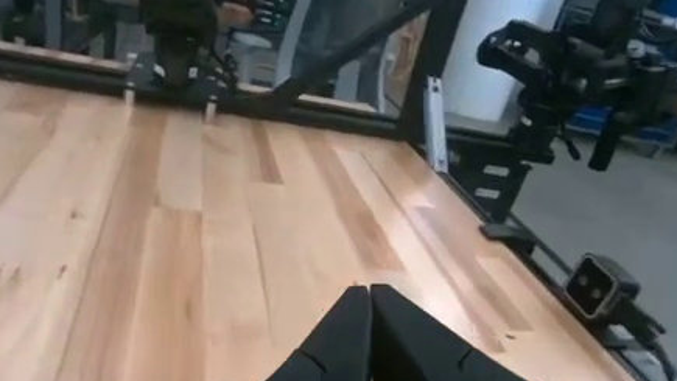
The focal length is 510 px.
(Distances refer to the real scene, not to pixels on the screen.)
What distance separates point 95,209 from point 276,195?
0.176 metres

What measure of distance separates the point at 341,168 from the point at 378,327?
0.551 metres

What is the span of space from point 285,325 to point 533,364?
0.623ft

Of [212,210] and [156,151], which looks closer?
[212,210]

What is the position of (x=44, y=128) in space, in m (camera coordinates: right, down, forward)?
(-0.315, -0.067, 0.533)

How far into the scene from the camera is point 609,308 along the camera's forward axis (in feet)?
1.411

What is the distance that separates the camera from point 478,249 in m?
0.525

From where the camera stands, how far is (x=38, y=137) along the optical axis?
51.0 centimetres

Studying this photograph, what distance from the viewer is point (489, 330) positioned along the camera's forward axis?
1.317 feet

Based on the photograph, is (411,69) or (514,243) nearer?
(514,243)

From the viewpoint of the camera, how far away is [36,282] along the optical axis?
322 millimetres

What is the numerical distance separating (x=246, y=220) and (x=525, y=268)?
0.282m

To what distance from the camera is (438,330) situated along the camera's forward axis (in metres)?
0.081

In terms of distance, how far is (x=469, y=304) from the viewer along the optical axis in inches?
16.86

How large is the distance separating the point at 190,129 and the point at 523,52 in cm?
67.8

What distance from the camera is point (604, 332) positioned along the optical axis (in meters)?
0.431

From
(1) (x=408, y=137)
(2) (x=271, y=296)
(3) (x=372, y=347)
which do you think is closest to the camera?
(3) (x=372, y=347)

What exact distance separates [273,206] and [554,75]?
23.63 inches

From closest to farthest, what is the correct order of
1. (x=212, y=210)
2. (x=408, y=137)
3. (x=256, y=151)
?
(x=212, y=210)
(x=256, y=151)
(x=408, y=137)

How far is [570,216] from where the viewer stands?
3.115 metres

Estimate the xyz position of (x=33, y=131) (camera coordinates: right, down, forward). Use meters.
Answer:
(-0.319, -0.062, 0.518)

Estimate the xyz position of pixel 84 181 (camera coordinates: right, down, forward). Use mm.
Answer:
(-232, -8, 454)

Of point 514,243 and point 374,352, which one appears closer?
point 374,352
